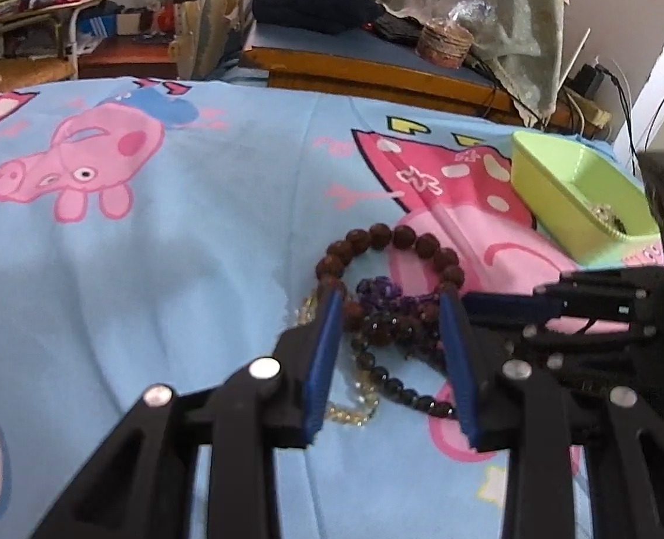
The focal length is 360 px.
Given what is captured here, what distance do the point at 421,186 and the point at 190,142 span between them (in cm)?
19.9

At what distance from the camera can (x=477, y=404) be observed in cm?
7.2

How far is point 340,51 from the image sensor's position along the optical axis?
428mm

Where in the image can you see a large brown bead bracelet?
(391, 238)

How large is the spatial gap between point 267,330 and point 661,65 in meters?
0.782

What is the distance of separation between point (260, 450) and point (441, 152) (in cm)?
35.5

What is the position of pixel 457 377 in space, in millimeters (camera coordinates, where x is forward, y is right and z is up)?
(88, 32, -29)

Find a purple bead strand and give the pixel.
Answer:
[393, 295]

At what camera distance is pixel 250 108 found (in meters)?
0.339

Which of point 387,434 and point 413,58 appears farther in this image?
point 413,58

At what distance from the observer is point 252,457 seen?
60mm

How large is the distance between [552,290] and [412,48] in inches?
20.35

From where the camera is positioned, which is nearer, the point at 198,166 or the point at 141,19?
the point at 198,166

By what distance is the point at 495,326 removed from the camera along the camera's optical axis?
0.581ft

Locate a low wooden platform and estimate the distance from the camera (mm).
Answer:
(384,64), 431 mm

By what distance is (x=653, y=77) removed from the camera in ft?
1.318

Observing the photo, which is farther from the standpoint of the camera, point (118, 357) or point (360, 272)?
point (360, 272)

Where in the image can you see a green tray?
(578, 199)

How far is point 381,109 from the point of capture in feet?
1.325

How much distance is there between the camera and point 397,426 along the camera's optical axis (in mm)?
158

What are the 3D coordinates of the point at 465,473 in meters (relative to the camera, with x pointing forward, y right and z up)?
(0.144, 0.057, -0.099)
